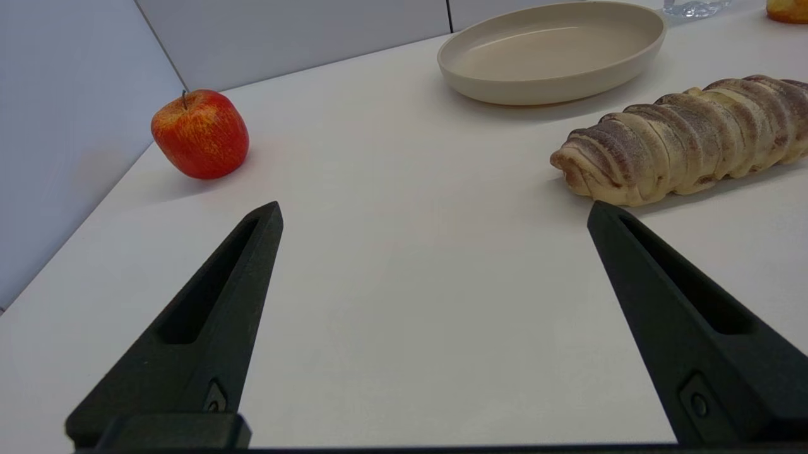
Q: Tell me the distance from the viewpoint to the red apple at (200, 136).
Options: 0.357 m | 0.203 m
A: 0.357 m
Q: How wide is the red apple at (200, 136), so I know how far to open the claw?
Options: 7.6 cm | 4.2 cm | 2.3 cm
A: 7.6 cm
